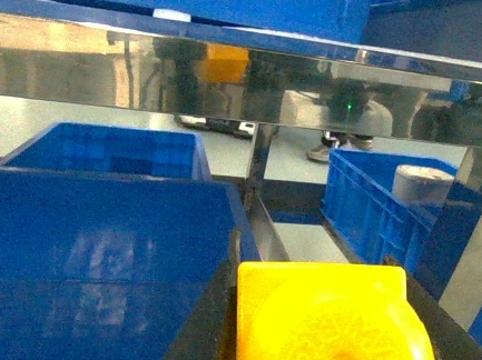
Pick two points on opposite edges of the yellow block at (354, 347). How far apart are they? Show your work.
True span: about 2.8 cm
Endpoints: (237, 347), (431, 347)
Span in the image = 431 - 237 = 194 px
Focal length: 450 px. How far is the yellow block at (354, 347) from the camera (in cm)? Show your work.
Depth = focal length * true span / span in the image = 450 * 2.8 / 194 = 6.5 cm
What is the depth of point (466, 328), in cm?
34.1
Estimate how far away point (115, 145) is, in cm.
103.2
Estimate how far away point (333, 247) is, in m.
1.122
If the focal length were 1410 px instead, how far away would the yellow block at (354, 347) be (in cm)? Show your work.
Depth = focal length * true span / span in the image = 1410 * 2.8 / 194 = 20.4 cm
